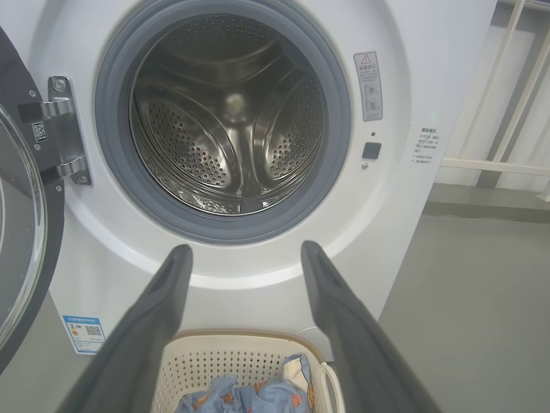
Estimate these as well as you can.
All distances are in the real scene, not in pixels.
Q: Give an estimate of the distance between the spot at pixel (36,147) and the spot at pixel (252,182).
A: 491 mm
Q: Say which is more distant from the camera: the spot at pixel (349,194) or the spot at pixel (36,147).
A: the spot at pixel (349,194)
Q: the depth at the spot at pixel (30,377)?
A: 480 mm
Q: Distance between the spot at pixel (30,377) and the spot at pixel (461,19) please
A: 872 mm
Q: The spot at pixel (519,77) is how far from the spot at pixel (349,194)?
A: 1294 mm
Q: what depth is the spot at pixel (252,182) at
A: 741 mm
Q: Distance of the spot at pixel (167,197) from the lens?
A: 435 mm
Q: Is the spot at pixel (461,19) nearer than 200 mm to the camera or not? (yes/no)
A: no
